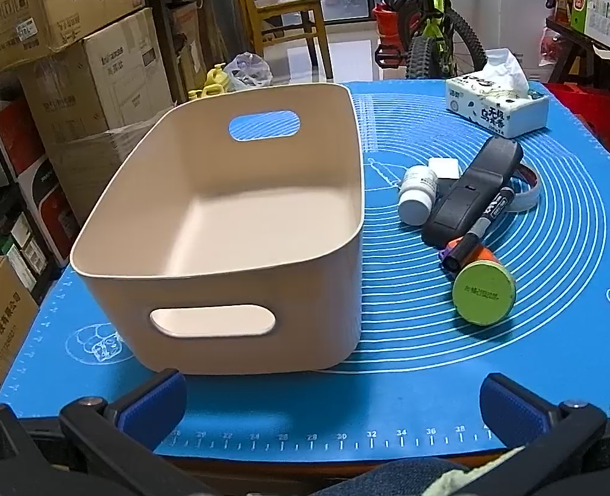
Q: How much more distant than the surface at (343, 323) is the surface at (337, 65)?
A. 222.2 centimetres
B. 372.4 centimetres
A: A
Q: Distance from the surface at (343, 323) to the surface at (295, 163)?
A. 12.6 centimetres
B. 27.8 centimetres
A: B
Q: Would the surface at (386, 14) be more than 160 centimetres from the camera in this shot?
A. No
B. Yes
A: B
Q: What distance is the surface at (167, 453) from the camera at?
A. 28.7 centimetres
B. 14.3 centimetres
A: A
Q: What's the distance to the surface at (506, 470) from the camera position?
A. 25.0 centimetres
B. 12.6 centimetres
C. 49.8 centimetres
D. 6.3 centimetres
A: D
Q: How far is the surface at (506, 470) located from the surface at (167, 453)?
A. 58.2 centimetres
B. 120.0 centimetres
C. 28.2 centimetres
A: C
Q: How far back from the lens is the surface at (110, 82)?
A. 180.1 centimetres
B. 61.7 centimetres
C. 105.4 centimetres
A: C
